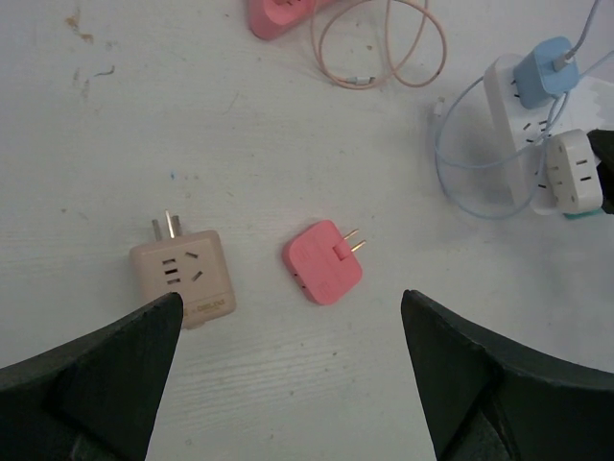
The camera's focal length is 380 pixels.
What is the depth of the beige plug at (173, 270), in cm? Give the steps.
True size ≈ 5.3 cm
Edge pixels: (139, 282), (223, 255)
Apparent size = √((223 - 139)² + (282 - 255)²) = 88 px
Distance from the camera = focal length · true size / apparent size = 380 · 5.3 / 88 = 22.9 cm
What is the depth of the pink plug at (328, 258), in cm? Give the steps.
True size ≈ 6.5 cm
Edge pixels: (309, 229), (349, 289)
Apparent size = √((349 - 309)² + (289 - 229)²) = 72 px
Distance from the camera = focal length · true size / apparent size = 380 · 6.5 / 72 = 34.3 cm
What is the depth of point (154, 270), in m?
0.23
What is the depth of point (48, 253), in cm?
25.1
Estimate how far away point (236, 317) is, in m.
0.30
